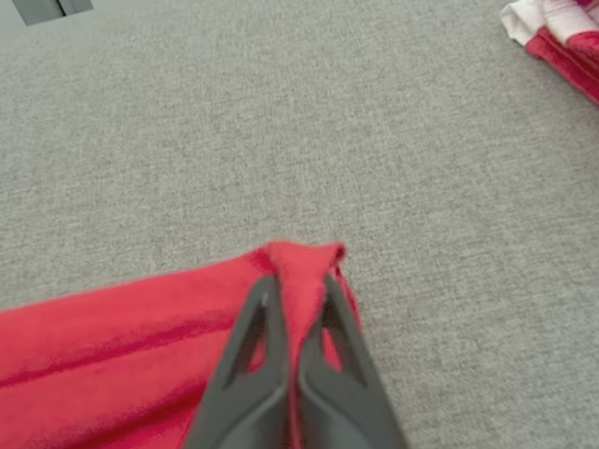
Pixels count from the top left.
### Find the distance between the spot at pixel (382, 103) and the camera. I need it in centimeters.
The camera is 22.8 cm from the spot at pixel (382, 103).

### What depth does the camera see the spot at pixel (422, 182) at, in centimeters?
Depth: 19.8 cm.

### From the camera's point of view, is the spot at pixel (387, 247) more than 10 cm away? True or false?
true

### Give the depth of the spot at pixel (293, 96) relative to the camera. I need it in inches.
Close to 9.5 in.

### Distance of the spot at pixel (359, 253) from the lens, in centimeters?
18.2 cm or so.

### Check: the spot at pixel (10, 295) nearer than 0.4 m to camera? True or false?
true

